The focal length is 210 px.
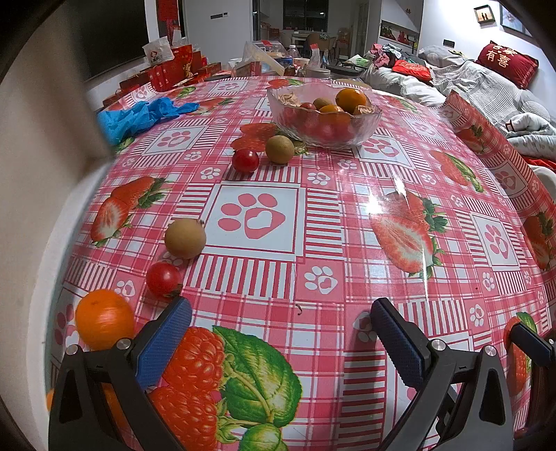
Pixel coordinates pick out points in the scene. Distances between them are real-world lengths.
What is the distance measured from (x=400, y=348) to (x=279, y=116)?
21.2 cm

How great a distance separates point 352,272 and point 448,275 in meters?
0.080

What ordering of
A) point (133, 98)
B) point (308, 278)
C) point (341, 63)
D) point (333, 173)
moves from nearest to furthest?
point (308, 278) < point (333, 173) < point (133, 98) < point (341, 63)

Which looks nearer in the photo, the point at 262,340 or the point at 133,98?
the point at 262,340

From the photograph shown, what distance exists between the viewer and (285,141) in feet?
0.568

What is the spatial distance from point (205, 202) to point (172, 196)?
35 millimetres

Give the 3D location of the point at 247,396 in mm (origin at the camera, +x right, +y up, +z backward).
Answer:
(-16, -78, -84)

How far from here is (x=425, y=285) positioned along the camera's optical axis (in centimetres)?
11.7

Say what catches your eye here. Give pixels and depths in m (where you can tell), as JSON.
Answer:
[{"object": "pink strawberry tablecloth", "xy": [348, 208], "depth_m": 0.156}, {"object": "crumpled blue glove", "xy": [139, 114], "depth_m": 0.245}, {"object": "glass bowl", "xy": [368, 119]}]

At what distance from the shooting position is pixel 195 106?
0.959ft

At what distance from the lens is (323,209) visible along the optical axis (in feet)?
0.509

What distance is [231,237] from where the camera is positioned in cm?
14.0

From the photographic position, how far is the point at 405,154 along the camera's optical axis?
212 millimetres

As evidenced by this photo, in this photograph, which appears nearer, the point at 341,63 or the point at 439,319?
the point at 439,319

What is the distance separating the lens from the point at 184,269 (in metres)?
0.126

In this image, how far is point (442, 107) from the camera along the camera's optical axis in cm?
34.3

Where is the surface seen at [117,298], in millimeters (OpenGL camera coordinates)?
(-93, -35, -94)

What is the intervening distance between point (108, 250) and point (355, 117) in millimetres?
236
